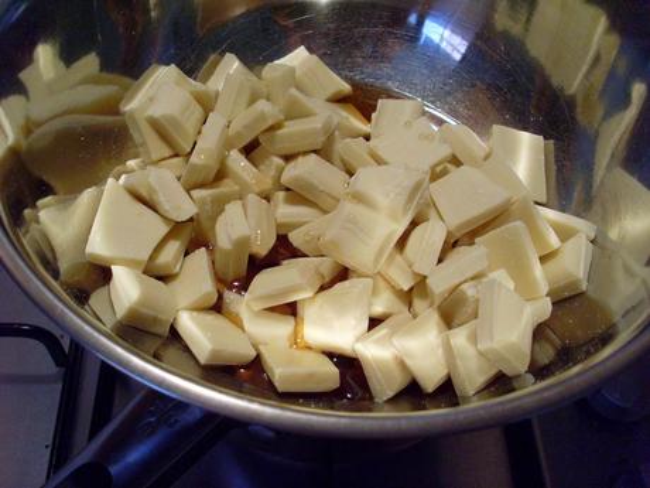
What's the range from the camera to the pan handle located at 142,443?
31.7cm
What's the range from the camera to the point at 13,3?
34.8cm
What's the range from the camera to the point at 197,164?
37.4cm
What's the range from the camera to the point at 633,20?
41.1cm
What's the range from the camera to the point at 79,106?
38.1cm
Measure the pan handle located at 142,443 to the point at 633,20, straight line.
24.7cm
